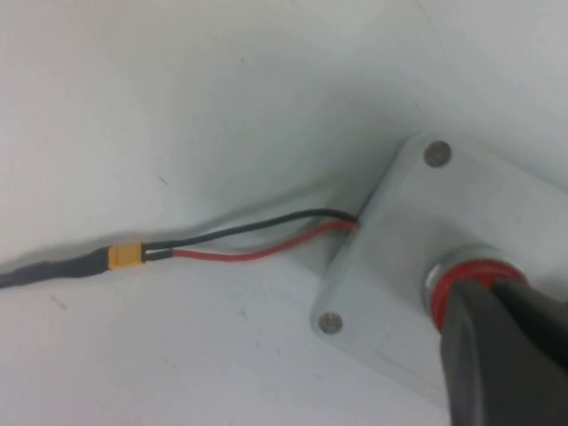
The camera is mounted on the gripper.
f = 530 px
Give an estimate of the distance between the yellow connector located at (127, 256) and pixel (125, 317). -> About 31 mm, straight-line.
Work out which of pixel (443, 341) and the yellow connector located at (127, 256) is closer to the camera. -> Pixel (443, 341), it seems.
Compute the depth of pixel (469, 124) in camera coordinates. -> I'd estimate 212 mm.
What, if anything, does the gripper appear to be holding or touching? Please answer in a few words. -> Possibly touching the red button
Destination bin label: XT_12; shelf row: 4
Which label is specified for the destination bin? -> The destination bin label is XT_12.
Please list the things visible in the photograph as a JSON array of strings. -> ["light grey box", "red round button", "screws", "black wire", "red wire", "yellow connector", "black cable", "dark gripper", "white surface"]
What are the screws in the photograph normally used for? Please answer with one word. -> Fastening
